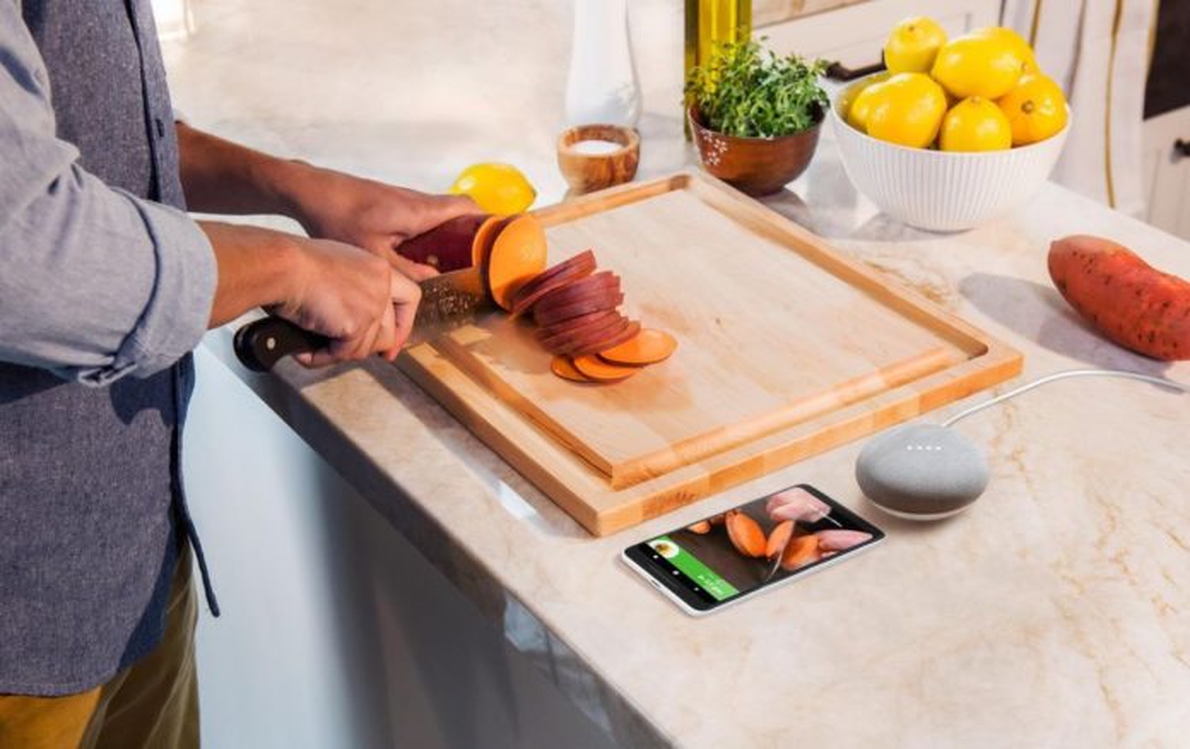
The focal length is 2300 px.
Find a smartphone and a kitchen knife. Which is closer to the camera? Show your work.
Smartphone: at (751, 549), depth ~ 164.7 cm
Kitchen knife: at (428, 320), depth ~ 186.1 cm
Depths: 164.7 < 186.1
Answer: smartphone
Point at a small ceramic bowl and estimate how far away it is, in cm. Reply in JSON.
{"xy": [754, 156], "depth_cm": 210.9}
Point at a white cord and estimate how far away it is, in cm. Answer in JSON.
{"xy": [1062, 377], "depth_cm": 183.0}
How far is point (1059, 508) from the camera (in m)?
1.689
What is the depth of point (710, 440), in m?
1.742
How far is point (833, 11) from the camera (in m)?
2.688
